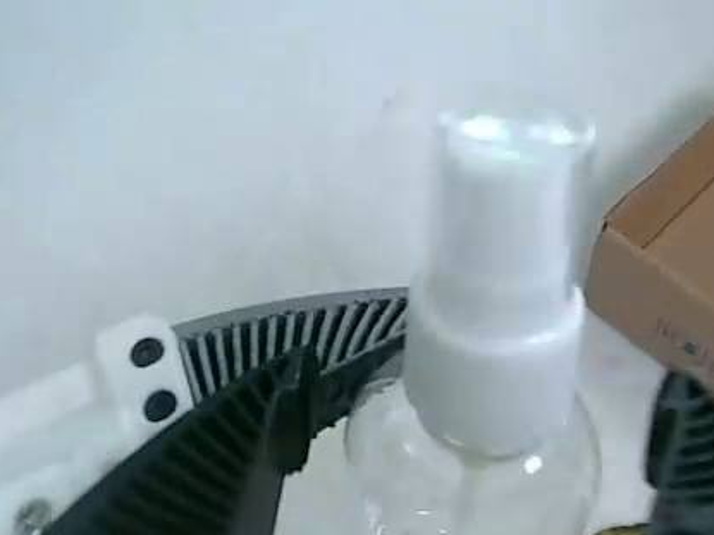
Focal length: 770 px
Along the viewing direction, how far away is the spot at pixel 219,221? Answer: I'd say 35.8 centimeters.
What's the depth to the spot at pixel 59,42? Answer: Around 44.6 centimeters.
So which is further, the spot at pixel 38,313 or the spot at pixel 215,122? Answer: That's the spot at pixel 215,122.
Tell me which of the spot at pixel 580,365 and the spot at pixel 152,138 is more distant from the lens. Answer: The spot at pixel 152,138, I'd say.
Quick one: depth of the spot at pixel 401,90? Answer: 40.0 centimeters.
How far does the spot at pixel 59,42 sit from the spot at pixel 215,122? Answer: Estimated: 12.2 centimeters.
